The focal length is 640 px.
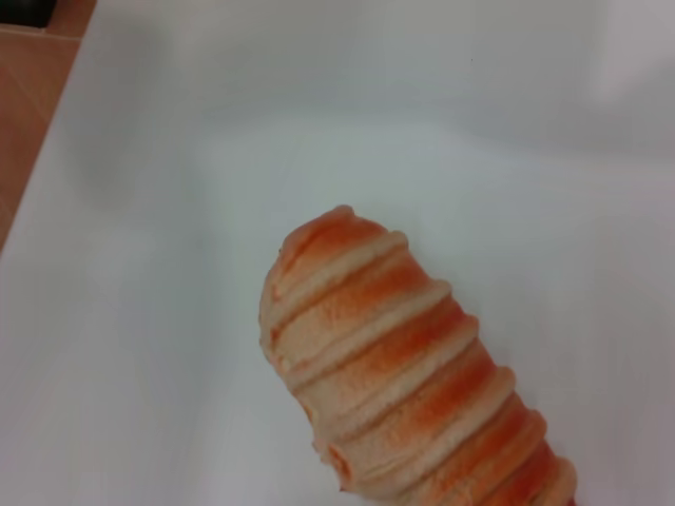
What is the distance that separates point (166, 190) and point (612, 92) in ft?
0.657

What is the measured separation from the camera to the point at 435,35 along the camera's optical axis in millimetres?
298

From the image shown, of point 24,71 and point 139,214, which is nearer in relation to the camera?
point 139,214

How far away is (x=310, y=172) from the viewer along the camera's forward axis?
0.868ft

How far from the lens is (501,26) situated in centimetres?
30.2

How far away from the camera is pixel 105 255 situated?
9.66 inches

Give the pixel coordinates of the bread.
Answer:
(401,359)

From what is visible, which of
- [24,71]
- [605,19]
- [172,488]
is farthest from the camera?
[24,71]

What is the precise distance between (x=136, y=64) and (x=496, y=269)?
0.585 ft

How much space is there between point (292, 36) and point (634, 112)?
15.7cm

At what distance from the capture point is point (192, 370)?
228mm

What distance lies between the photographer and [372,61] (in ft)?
0.953

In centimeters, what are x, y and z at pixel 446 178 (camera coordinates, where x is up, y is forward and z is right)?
(3.2, 26.6, 4.2)

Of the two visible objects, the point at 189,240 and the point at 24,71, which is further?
the point at 24,71

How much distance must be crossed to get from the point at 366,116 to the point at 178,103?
0.081 metres

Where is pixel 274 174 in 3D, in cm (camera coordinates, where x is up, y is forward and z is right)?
(3.3, 26.3, -2.9)

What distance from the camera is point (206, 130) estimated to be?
27.1cm

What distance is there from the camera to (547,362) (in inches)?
9.22
